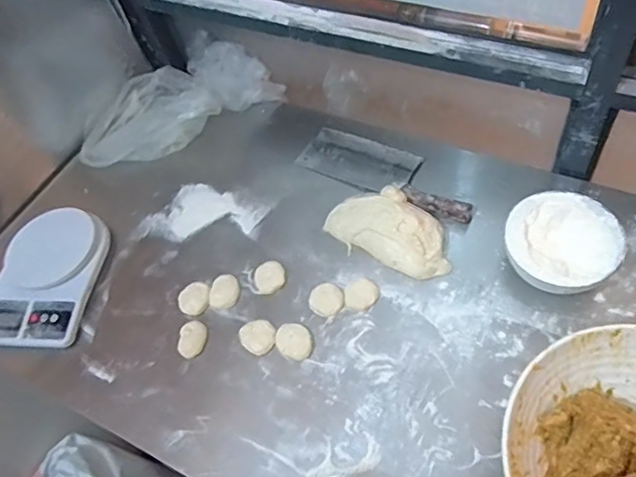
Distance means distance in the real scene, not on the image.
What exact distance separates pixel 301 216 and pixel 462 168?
263 millimetres

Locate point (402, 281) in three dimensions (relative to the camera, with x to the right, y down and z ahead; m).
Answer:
(0.117, 0.059, 0.702)

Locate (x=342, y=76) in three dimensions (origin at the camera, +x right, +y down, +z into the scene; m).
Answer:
(0.043, -0.281, 0.896)

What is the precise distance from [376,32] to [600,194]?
40.3 centimetres

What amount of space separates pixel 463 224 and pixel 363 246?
146 mm

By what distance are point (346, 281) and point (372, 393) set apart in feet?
0.524

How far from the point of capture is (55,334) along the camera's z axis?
0.737m

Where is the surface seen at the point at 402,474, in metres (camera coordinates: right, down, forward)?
(0.095, 0.264, 0.570)

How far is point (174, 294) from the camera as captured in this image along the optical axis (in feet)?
2.459

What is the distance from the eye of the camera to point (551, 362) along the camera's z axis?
52.2cm

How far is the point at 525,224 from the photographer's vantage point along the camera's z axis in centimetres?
63.1

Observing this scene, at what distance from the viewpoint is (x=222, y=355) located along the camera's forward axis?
690 millimetres

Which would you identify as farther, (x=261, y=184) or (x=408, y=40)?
(x=261, y=184)

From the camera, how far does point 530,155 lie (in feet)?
2.595

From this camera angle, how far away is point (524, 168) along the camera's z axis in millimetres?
793

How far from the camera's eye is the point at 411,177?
793 mm

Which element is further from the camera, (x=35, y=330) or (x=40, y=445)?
(x=40, y=445)

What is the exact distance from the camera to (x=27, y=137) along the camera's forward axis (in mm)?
883

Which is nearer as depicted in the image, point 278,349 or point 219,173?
point 278,349

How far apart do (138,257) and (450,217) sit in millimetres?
473

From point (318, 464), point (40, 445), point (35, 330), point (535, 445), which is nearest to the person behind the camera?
point (535, 445)

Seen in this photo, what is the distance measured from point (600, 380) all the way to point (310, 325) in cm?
35.5

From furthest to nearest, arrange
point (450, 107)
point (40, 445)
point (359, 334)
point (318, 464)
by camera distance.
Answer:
1. point (40, 445)
2. point (450, 107)
3. point (359, 334)
4. point (318, 464)
